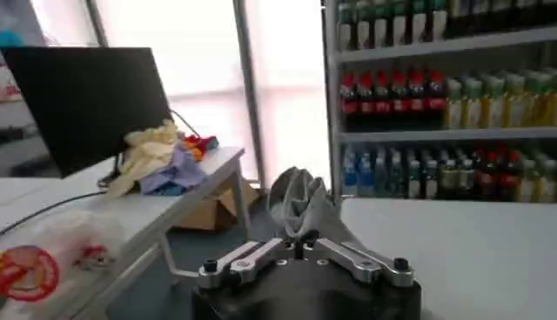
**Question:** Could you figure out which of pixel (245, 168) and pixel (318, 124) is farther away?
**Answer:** Pixel (245, 168).

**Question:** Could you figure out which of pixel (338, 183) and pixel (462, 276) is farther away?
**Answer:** Pixel (338, 183).

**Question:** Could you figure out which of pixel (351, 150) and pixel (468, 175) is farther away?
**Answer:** Pixel (351, 150).

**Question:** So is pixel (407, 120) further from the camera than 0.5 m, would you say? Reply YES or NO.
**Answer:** YES.

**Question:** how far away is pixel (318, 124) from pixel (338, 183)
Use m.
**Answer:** Approximately 0.60 m.

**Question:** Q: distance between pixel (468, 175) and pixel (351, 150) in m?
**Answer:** Approximately 0.55 m.

